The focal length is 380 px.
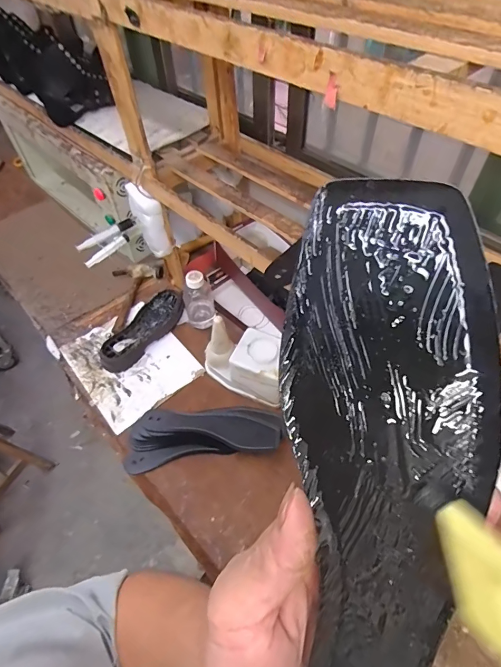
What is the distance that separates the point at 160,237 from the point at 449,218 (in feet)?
2.685

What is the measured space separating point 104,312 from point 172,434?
1.433 ft

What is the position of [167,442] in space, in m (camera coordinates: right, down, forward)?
(-0.167, 0.221, 0.765)

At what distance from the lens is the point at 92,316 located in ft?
3.354

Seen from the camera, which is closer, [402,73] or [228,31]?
[402,73]

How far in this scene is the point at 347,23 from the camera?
0.389 metres

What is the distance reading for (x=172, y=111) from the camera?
41.02 inches

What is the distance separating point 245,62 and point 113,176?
611 mm

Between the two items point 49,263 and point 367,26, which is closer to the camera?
point 367,26

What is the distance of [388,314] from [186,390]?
30.58 inches

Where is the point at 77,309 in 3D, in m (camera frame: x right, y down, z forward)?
(-0.472, -0.067, 1.034)

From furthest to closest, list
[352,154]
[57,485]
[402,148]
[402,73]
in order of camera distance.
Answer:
1. [57,485]
2. [352,154]
3. [402,148]
4. [402,73]

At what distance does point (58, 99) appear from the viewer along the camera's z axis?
0.855m

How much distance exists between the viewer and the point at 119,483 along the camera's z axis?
147.4cm

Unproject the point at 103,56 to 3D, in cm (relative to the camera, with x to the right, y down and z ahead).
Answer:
(-25.3, -47.6, 65.0)

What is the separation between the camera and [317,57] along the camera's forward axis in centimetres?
36.0

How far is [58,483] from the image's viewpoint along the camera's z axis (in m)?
1.480

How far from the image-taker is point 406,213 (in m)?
0.136

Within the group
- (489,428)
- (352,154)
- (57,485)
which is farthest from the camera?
(57,485)

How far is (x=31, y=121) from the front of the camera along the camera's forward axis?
109.9 centimetres

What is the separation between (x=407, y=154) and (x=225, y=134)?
40.3 cm
